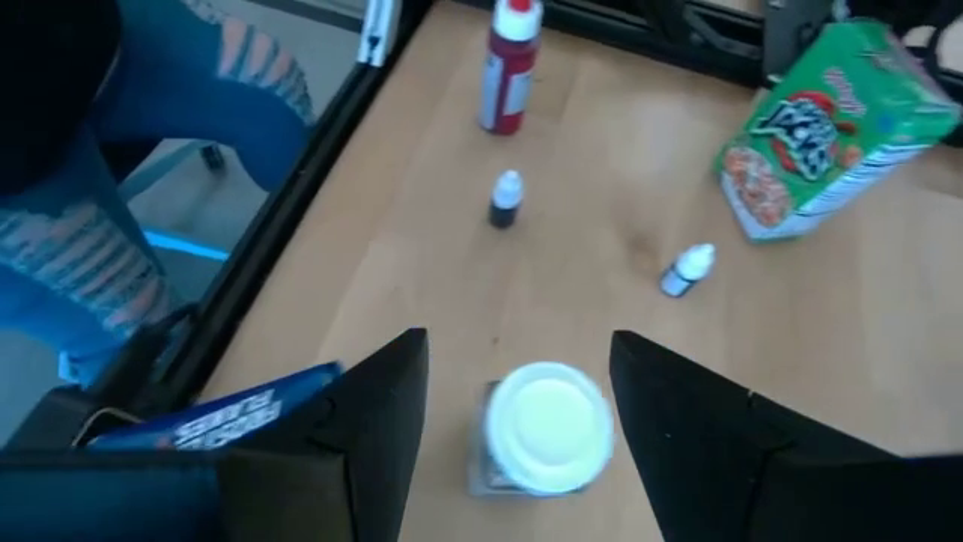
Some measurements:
For an observer way out past the small red bottle at <516, 23> and the white-lidded jar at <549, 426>, facing the camera, which would be the background object, the white-lidded jar or the small red bottle at <516, 23>?
[1] the small red bottle
[2] the white-lidded jar
=> 2
If the picture loses rows of pixels from its top, does the small red bottle at <516, 23> outlast the white-lidded jar?
[1] yes
[2] no
=> 2
If a background remover erased everything farther away than the nearer of the small red bottle at <516, 23> and the white-lidded jar, would the small red bottle at <516, 23> survive?
[1] yes
[2] no
=> 2
